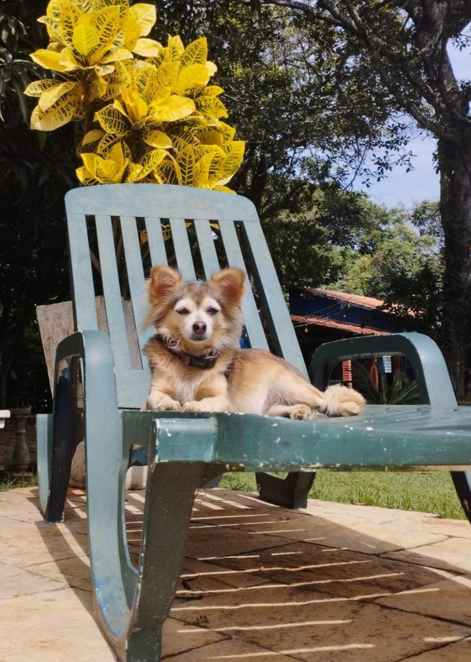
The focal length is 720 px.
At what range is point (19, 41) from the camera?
520 centimetres

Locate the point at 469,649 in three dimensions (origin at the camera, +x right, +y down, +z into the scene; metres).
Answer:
(0.53, 0.72, 1.62)

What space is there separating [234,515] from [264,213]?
10.9 m

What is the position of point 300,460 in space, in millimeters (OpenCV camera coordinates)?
(111, 222, 1232)

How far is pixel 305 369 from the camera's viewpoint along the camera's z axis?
308cm

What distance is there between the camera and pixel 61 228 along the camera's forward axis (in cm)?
773

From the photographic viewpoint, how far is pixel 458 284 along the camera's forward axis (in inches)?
531

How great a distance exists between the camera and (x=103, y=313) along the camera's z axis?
3850 mm

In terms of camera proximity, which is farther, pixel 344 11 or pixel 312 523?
pixel 344 11

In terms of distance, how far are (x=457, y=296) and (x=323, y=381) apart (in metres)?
11.3

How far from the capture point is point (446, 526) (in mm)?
3046

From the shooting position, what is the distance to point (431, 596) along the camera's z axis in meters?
2.05

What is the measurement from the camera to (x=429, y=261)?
50.3ft

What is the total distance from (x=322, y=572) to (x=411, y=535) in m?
0.67

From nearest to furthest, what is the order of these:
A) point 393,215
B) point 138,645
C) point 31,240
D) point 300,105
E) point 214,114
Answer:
point 138,645, point 214,114, point 31,240, point 300,105, point 393,215

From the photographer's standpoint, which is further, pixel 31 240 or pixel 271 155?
pixel 271 155

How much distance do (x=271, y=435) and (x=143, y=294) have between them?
200 cm

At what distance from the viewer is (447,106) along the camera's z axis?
12.8 metres

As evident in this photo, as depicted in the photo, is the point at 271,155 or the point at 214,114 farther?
the point at 271,155

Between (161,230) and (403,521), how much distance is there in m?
1.71

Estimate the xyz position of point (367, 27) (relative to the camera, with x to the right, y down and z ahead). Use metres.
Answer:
(2.26, -5.17, 12.16)

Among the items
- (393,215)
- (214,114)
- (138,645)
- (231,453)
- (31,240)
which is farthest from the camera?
(393,215)

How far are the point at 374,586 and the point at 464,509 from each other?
0.37m
